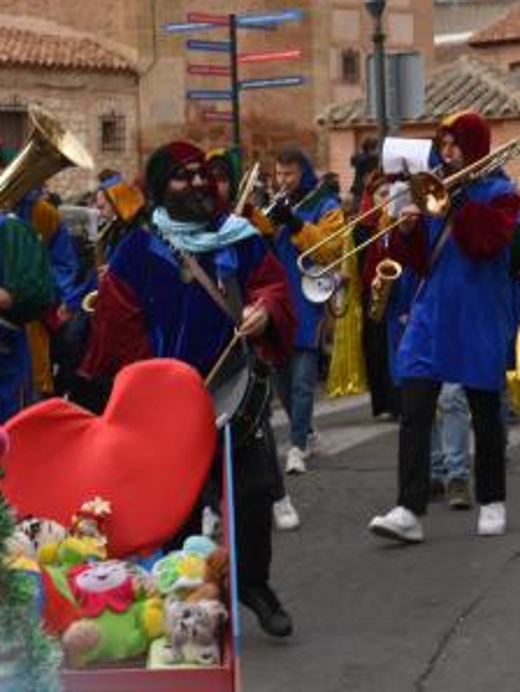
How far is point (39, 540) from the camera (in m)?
4.582
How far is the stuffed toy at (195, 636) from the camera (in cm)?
441.4
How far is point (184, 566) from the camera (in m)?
4.617
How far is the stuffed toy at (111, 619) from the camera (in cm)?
452.9
